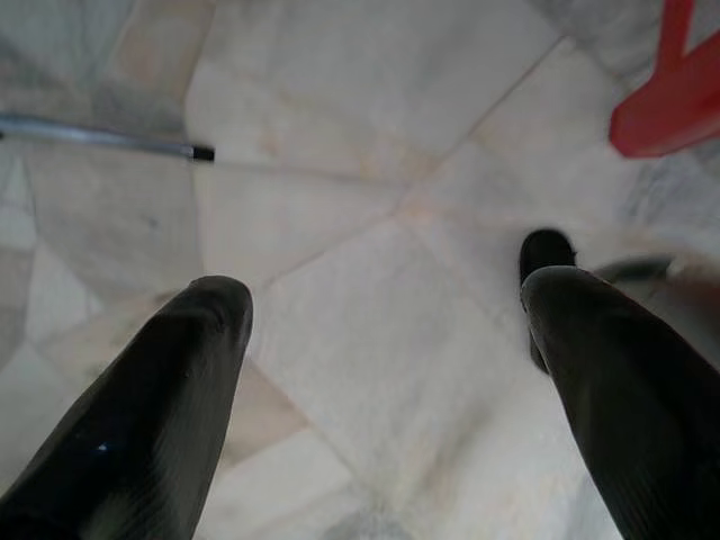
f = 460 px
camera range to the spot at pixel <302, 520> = 73.3 centimeters.
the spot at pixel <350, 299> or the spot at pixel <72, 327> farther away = The spot at pixel <72, 327>.
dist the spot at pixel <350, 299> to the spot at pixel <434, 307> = 12.3 centimeters.
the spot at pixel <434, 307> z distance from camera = 64.4 centimeters.
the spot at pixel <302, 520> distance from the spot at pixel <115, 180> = 62.9 centimeters.
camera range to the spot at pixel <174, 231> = 71.5 centimeters.
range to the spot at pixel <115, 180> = 73.2 centimeters.
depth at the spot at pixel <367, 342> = 67.0 centimeters.
